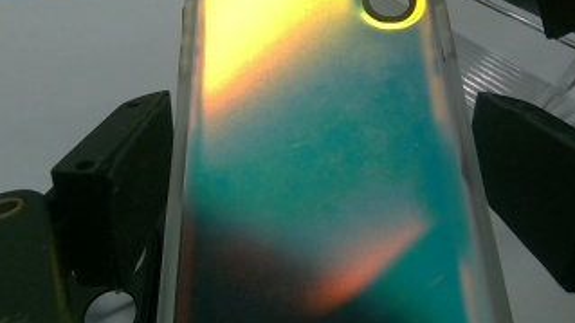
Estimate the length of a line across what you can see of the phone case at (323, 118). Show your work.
True size ≈ 6.3 cm
Edge pixels: (178, 119), (466, 118)
Size in the image = √((466 - 178)² + (119 - 118)²) = 288 px
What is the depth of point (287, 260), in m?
0.075
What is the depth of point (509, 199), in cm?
8.5
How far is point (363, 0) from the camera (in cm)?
9.5
